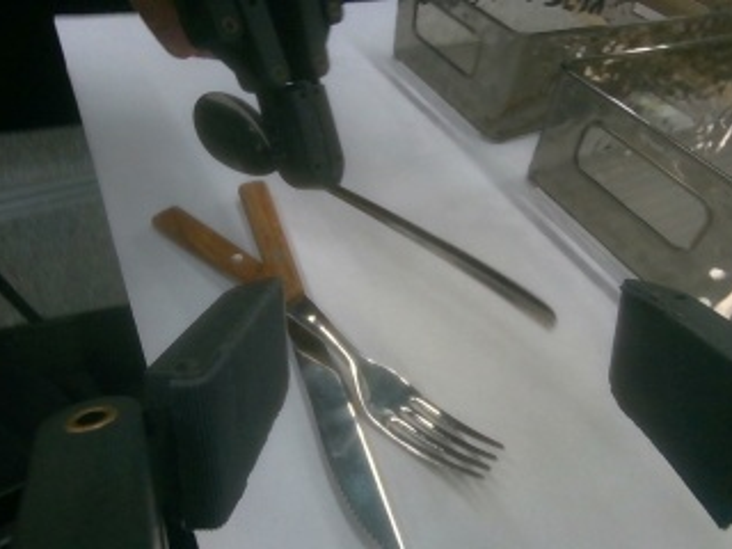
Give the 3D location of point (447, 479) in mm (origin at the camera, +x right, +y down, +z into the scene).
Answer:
(31, 78, 186)

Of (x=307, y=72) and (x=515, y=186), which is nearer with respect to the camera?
(x=307, y=72)

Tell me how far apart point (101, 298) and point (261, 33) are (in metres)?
1.024

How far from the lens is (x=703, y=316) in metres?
0.078

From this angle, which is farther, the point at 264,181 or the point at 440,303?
the point at 264,181

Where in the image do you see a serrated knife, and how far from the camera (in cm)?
(337, 440), 19.2 cm

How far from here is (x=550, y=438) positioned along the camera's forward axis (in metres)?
0.199

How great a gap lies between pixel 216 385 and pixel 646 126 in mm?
241

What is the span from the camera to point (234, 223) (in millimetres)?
273

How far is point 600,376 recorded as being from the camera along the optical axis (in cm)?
22.2

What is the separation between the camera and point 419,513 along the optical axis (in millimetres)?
177

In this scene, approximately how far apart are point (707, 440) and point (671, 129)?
379 mm

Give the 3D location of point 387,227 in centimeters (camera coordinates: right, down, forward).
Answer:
(1.3, -2.6, 27.9)

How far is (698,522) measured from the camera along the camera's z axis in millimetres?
179

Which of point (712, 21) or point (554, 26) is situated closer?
point (712, 21)

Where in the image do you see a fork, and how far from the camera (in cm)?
(401, 401), 20.7 cm

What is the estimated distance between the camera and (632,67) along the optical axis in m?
0.297

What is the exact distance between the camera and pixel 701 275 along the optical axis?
228 mm

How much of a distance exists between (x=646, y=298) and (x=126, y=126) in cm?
32.6
